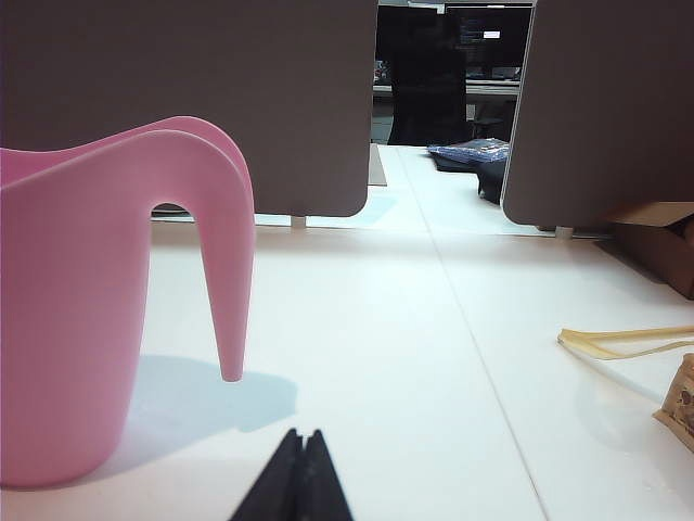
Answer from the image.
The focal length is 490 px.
Q1. Estimate depth: the surface at <653, 276>. Measure in cm.
A1. 64.1

Q2. Estimate depth: the surface at <416, 415>. Measure in cm.
A2. 37.5

Q3. Estimate depth: the surface at <231, 192>. Measure in cm.
A3. 26.2

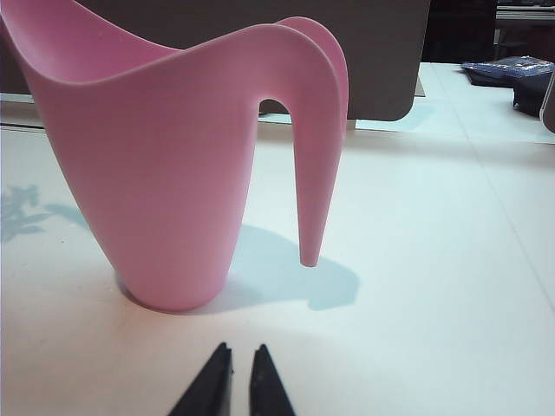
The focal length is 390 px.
Q4. Estimate depth: the surface at <476, 213>. Measure in cm.
A4. 46.2

Q5. Estimate depth: the surface at <99, 321>. Measure in cm.
A5. 31.1

Q6. Estimate depth: the surface at <466, 348>. Measure in cm.
A6. 29.1

